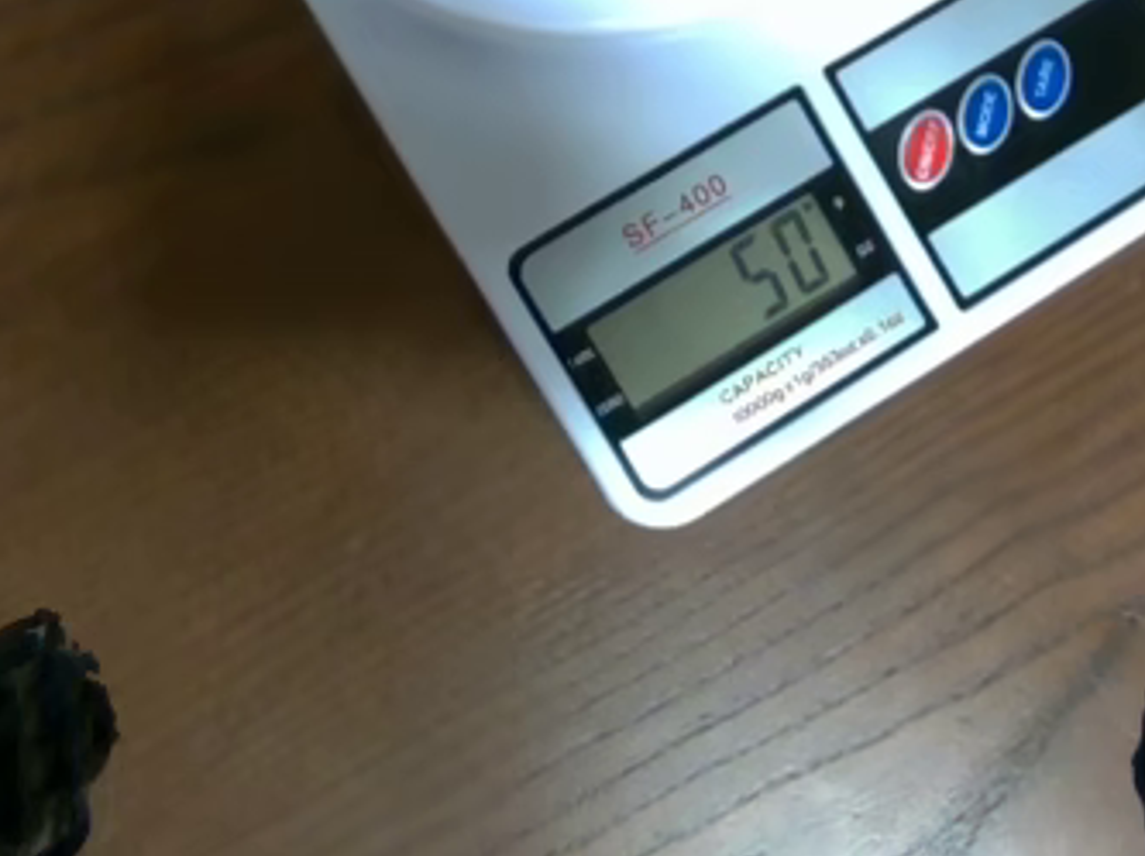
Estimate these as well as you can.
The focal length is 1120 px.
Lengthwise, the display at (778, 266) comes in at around 50 mm.
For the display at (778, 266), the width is 20 mm.
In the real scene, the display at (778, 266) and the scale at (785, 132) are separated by 26 mm, point to point.
